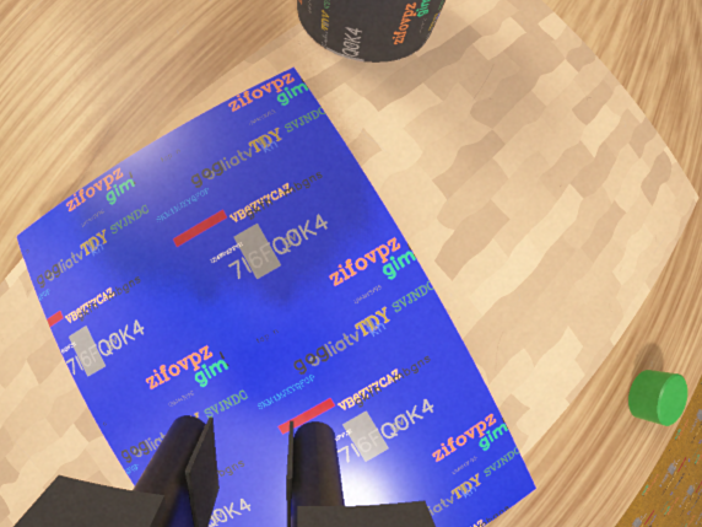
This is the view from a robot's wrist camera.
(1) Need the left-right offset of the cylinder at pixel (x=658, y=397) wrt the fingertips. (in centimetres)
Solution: right: 19.2
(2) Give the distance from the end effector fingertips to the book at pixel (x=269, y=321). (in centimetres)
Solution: 7.0
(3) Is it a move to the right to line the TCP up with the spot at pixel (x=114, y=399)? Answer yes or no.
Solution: no
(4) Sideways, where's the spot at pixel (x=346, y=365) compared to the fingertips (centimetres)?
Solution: right: 2.7
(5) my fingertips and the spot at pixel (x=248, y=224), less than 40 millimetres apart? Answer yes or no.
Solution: no
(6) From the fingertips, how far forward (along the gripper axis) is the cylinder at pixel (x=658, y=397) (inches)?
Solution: 2.4
